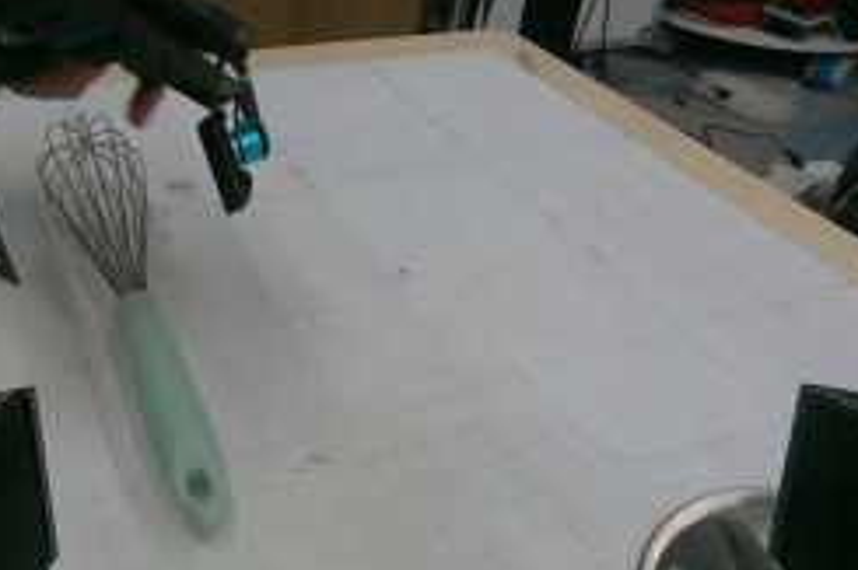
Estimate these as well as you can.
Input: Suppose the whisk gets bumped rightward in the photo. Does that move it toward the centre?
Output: yes
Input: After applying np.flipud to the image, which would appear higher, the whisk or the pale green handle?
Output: the pale green handle
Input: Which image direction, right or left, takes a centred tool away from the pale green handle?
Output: right
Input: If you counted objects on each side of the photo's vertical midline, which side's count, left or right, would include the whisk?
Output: left
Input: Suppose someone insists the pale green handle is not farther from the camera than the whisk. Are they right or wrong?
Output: right
